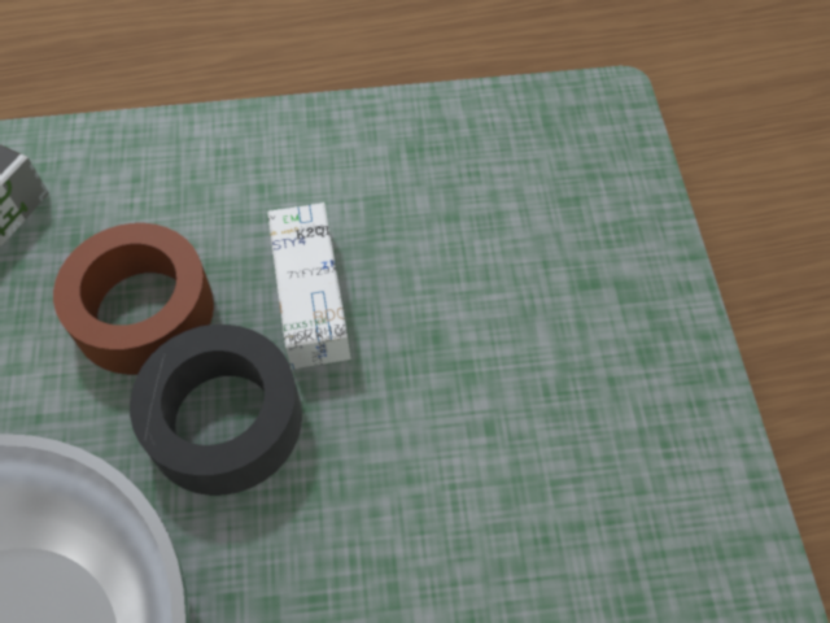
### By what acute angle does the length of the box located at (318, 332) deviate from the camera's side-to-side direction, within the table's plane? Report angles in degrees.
79°

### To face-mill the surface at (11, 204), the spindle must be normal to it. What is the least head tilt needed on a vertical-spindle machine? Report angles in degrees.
90°

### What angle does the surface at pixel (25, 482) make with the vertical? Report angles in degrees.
41°

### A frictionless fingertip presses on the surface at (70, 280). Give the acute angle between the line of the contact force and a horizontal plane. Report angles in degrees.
90°

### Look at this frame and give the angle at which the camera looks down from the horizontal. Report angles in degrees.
60°

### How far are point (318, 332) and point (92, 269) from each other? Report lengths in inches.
3.2 inches

